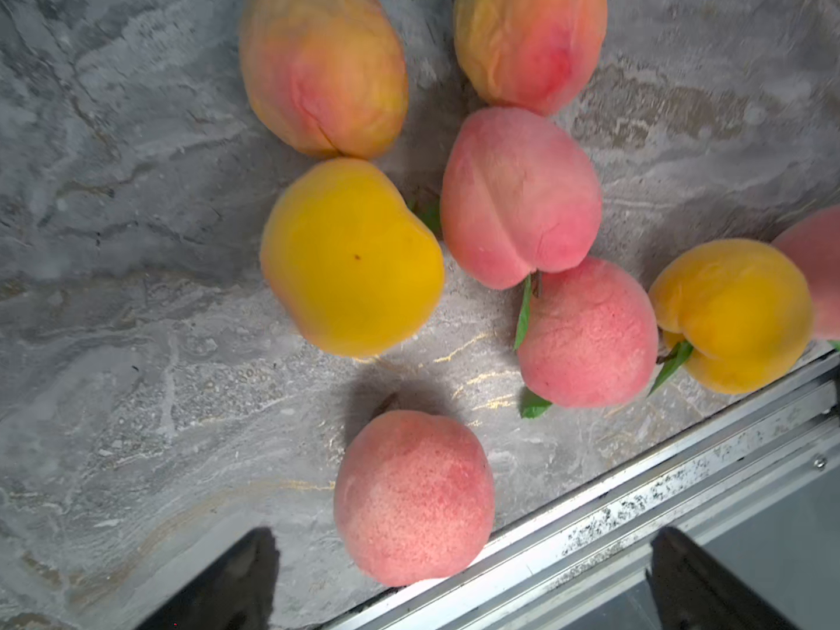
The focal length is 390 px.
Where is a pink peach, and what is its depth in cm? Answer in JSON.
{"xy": [413, 497], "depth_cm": 17.4}
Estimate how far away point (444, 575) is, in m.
0.184
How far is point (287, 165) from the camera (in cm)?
20.2
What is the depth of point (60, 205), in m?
0.185
